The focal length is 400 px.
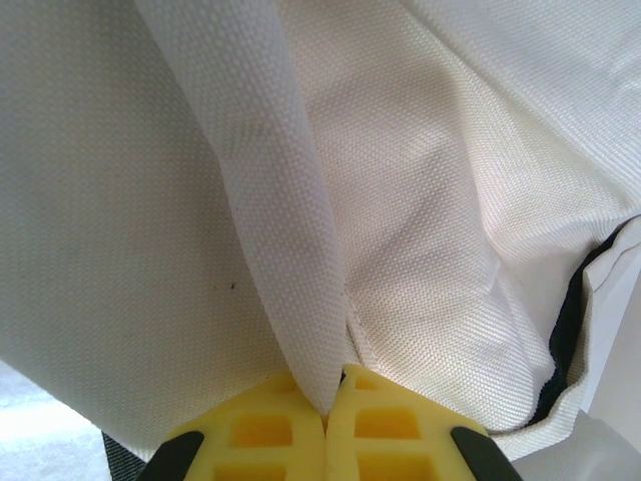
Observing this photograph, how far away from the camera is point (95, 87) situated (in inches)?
3.15

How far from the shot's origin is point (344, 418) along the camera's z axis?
67 millimetres

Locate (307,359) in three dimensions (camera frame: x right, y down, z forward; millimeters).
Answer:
(-3, 23, 77)

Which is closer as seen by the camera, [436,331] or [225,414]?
[225,414]

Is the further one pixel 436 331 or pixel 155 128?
pixel 436 331

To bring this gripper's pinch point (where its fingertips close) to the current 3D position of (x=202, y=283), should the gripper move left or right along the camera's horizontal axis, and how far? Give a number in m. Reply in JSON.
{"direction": "left", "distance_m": 0.031}

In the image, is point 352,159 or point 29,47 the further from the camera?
point 352,159

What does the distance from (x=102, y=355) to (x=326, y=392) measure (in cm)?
5.4

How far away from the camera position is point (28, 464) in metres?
0.120

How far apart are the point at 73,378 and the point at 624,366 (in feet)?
2.382

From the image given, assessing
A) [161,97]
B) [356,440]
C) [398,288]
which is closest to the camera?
[356,440]

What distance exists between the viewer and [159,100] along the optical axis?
0.084 metres

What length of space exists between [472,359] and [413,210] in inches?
1.84

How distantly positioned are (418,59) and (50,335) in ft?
0.365

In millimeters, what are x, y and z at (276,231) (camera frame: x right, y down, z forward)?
(-8, -1, 74)

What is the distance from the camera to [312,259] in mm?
75

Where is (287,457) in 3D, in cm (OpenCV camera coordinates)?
(-0.5, 3.2, 5.8)

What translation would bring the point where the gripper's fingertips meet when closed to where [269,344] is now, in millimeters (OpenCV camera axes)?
(-14, -9, 6)

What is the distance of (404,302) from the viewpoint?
0.109 m

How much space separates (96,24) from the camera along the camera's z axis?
0.251 feet

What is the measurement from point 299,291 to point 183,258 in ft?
0.116

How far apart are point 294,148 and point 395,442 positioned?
0.051 metres

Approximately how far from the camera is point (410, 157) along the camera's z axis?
0.346 feet

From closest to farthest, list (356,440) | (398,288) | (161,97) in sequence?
(356,440)
(161,97)
(398,288)

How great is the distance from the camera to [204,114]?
0.071 metres

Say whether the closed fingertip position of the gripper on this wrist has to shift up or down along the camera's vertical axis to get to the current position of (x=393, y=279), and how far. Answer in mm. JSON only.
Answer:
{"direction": "up", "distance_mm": 24}

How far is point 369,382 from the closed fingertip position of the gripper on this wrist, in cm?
1.7
